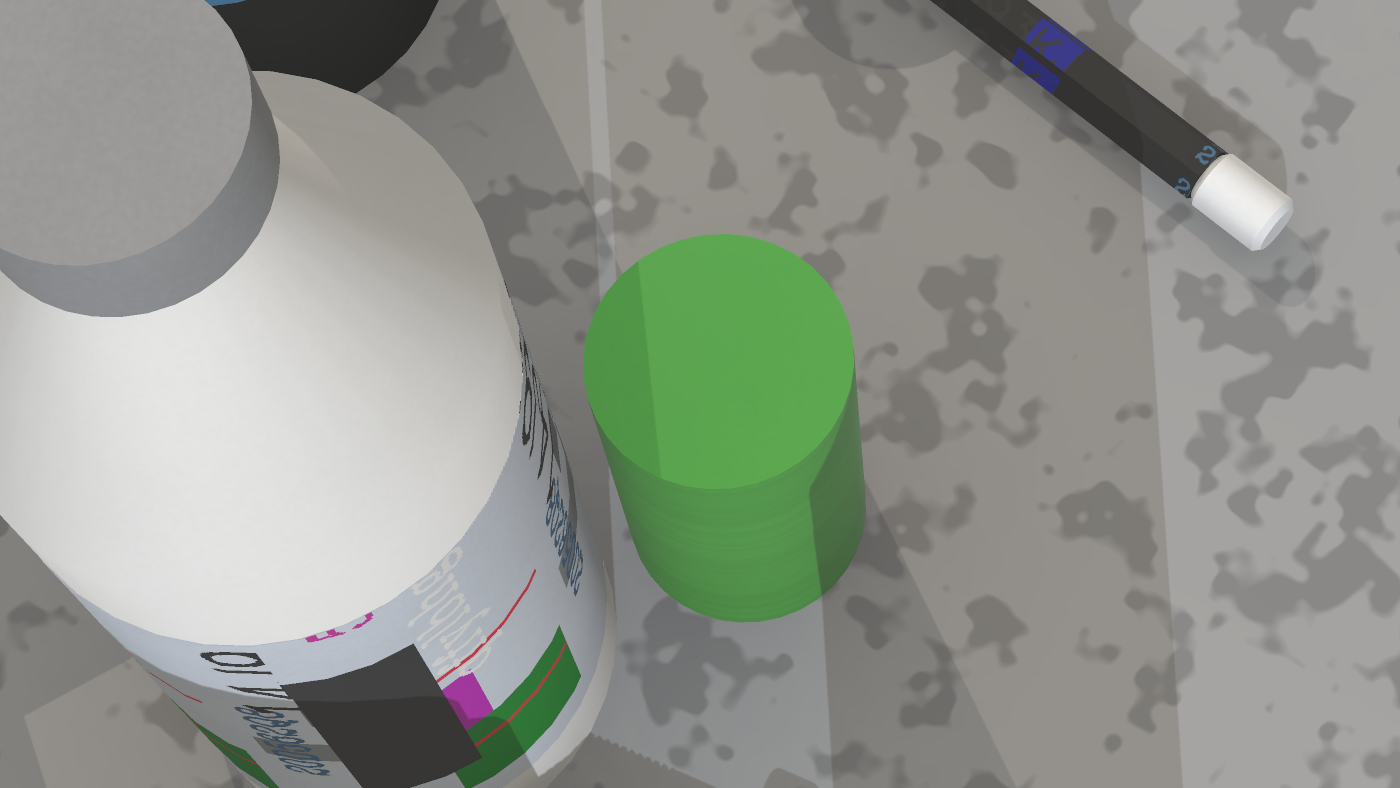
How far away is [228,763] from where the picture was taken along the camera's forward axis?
459 millimetres

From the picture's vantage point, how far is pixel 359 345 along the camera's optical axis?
32.2 centimetres

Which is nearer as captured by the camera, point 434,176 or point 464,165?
point 434,176

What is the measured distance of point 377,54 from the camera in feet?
1.60

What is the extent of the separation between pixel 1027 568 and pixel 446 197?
0.483 ft

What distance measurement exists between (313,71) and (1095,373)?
12.5 cm

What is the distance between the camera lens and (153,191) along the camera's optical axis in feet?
0.95

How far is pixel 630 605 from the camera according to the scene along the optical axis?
0.46 metres

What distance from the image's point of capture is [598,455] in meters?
0.47

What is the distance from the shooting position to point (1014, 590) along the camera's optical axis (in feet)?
1.51

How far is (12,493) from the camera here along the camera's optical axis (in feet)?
1.10

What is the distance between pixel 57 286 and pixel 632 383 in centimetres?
12.5

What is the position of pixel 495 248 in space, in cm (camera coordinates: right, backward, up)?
(-3.1, -48.3, 2.2)

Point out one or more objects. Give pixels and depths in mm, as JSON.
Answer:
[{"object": "cylinder", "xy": [730, 424], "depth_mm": 404}]

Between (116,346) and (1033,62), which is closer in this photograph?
(116,346)

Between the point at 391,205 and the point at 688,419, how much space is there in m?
0.09

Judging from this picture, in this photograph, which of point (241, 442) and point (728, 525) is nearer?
point (241, 442)

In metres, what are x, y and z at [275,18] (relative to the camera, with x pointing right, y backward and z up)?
(-0.061, -0.463, 0.054)
